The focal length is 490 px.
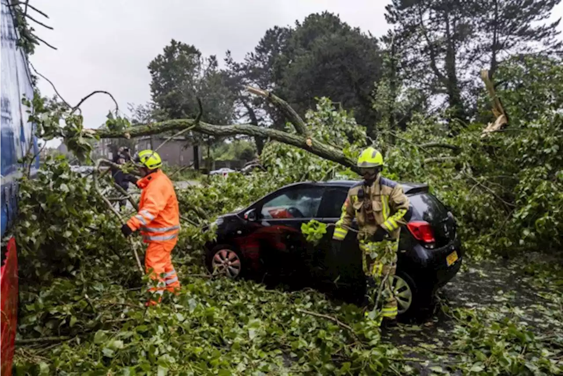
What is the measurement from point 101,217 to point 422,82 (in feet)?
105

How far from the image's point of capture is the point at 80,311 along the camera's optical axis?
4.32m

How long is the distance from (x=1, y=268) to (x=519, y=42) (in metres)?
38.4

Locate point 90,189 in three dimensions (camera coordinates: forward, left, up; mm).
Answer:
(5301, 2083, -17)

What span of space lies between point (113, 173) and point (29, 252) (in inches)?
89.1

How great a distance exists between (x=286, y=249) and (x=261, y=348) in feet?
6.47

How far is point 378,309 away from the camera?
15.8 feet

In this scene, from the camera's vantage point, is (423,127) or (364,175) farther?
(423,127)

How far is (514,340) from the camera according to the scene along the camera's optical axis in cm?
411

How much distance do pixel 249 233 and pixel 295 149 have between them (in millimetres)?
2202

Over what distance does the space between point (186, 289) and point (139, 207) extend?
1378 mm

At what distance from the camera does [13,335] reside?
8.66ft

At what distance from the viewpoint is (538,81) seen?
9836 millimetres

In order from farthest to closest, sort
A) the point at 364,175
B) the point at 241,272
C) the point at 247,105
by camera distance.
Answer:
the point at 247,105, the point at 241,272, the point at 364,175

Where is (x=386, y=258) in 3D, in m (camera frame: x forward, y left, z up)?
(4.85, -1.05, -0.70)

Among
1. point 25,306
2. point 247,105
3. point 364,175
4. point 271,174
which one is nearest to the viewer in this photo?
point 25,306

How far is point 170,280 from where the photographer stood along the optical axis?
530 centimetres

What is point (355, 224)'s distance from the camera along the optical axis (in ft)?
18.1

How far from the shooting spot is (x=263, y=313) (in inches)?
202

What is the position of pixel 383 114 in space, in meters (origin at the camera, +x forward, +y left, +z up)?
(21.92, -4.61, 3.32)

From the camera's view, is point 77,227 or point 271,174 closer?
point 77,227

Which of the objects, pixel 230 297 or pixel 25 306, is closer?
pixel 25 306

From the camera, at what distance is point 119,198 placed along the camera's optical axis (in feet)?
20.7
